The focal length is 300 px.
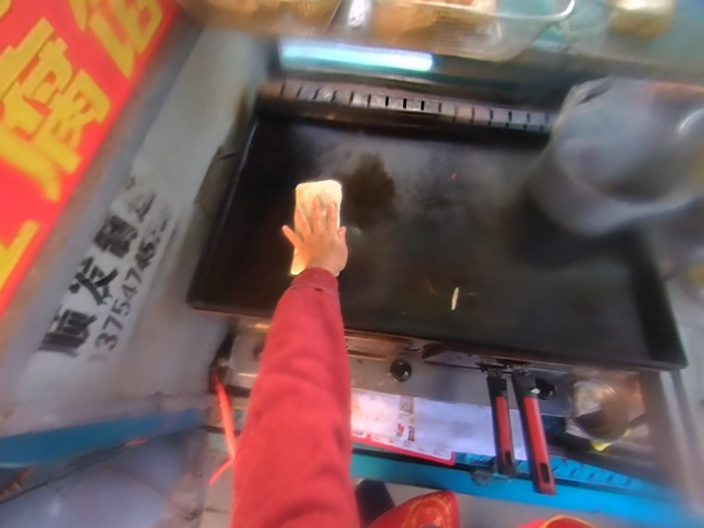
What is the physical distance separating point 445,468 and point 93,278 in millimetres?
794

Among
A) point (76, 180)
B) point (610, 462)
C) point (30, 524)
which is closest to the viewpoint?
point (76, 180)

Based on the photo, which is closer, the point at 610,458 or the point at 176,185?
the point at 176,185

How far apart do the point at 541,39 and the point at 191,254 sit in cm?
70.4

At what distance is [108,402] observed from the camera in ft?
1.39

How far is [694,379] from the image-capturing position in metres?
0.53

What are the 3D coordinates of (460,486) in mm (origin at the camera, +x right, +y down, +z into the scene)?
(255, 523, 715)

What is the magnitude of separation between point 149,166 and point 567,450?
104.6 cm

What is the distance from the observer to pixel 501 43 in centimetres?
42.0

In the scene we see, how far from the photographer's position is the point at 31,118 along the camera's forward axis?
0.29 metres

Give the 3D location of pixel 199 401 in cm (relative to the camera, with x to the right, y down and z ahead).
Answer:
(-35.7, 32.2, 71.4)

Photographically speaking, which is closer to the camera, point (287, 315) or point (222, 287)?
point (287, 315)

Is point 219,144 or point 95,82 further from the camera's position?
point 219,144

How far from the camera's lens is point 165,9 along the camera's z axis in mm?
423

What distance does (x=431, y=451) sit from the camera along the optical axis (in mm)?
725

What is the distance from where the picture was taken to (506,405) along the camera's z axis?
22.96 inches

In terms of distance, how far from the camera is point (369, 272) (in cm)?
57.9

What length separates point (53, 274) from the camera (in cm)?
31.5

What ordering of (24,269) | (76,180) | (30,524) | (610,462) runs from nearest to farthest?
(24,269)
(76,180)
(30,524)
(610,462)

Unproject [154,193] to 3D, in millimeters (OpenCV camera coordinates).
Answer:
(-304, -109, 469)

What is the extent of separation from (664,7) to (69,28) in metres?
0.74

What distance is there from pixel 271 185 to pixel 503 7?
531mm

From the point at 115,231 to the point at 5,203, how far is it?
129mm
